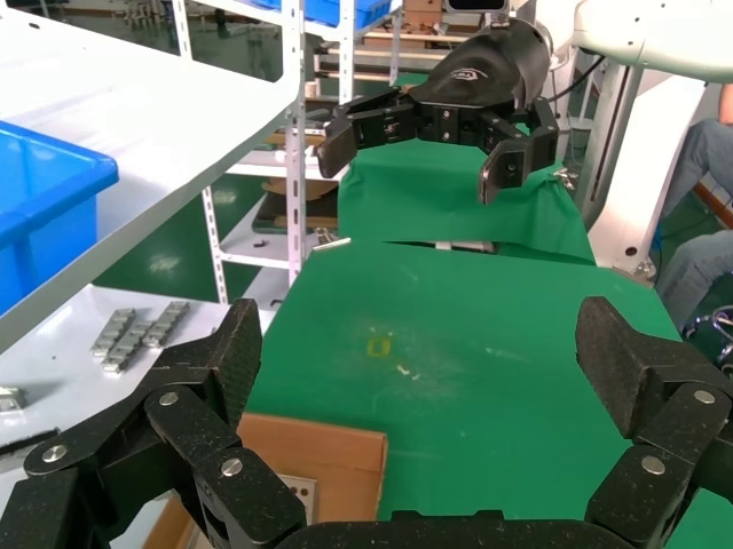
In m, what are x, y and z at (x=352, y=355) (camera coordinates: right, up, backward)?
(-0.019, -0.109, -0.675)

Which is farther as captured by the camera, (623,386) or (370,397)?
(370,397)

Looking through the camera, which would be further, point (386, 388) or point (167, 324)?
point (167, 324)

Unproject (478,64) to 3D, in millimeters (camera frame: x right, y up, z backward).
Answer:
(82, 155, -365)

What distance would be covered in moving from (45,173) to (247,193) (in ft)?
8.346

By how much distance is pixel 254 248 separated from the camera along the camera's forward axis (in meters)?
1.776

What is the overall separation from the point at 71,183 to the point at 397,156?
43.95 inches

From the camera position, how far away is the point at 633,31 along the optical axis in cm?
50.6

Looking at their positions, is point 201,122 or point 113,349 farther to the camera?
point 113,349

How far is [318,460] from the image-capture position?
529 millimetres

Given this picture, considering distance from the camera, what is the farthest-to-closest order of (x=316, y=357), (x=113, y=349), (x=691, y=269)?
(x=691, y=269) → (x=113, y=349) → (x=316, y=357)

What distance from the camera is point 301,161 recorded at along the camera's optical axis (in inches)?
31.86

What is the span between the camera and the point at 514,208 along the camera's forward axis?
136.3 centimetres

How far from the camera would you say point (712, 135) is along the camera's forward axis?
1762mm

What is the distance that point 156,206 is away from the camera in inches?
16.48

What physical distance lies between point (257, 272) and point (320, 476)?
5.638 feet

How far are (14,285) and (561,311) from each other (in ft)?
2.284

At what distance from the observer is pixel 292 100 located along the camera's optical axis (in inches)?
27.24

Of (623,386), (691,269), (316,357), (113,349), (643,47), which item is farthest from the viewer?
(691,269)

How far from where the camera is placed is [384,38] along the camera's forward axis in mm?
3209

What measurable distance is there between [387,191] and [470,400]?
2.814ft

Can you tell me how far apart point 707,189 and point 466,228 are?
2.499 m

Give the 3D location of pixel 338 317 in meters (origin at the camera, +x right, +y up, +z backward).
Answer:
(-0.041, -0.064, -0.744)
